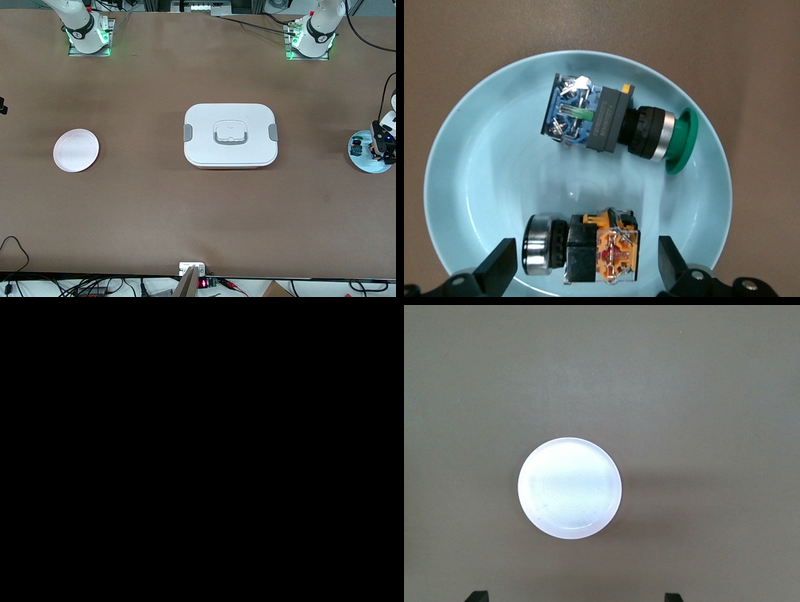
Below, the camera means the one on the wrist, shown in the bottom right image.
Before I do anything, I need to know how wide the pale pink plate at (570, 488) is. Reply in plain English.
roughly 7.3 inches

